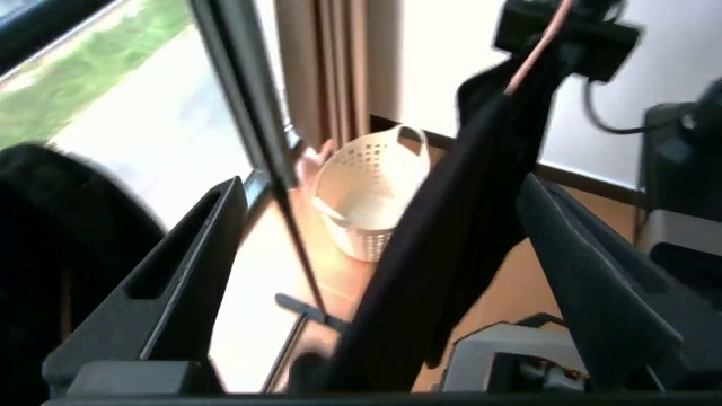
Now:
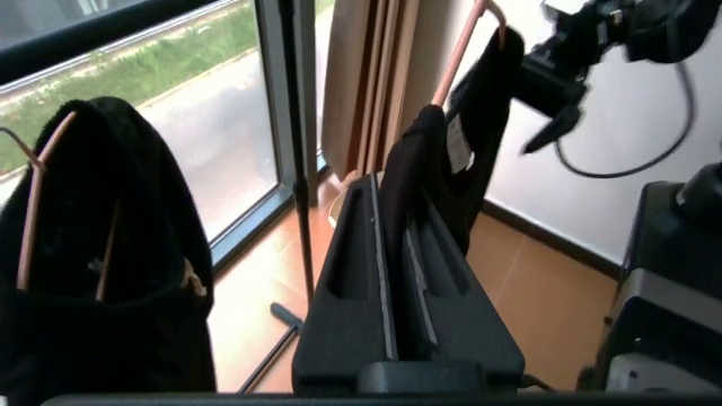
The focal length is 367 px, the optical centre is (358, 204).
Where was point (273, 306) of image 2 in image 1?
[278, 296]
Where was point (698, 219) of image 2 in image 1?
[712, 141]
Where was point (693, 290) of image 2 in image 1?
[717, 222]
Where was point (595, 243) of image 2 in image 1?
[584, 165]
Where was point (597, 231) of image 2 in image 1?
[585, 154]
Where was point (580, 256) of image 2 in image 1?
[571, 181]
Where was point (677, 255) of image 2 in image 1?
[694, 186]
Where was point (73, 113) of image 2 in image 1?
out of view
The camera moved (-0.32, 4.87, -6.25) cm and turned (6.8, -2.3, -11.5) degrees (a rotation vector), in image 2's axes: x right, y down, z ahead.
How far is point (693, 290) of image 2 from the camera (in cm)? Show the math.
Match in image 1: (717, 222)
Lens distortion: small
Corrected for the turn = (717, 222) rotated by (-6.8, 2.3, 11.5) degrees = (741, 346)
Disparity in y = 346 - 290 = 56 px
Pixels from centre = 346 - 204 = 142 px
Depth = (focal length · move down - pixels from centre · move ahead) / disparity = (367 · 4.87 - 142 · (-6.25)) / 56 = (1787.29 - (-887.5)) / 56 = 2674.79 / 56 = 47.8 cm
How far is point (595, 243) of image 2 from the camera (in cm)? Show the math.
Match in image 1: (584, 165)
Lens distortion: small
Corrected for the turn = (584, 165) rotated by (-6.8, 2.3, 11.5) degrees = (604, 257)
Disparity in y = 257 - 243 = 14 px
Pixels from centre = 257 - 204 = 53 px
Depth = (focal length · move down - pixels from centre · move ahead) / disparity = (367 · 4.87 - 53 · (-6.25)) / 14 = (1787.29 - (-331.25)) / 14 = 2118.54 / 14 = 151.3 cm
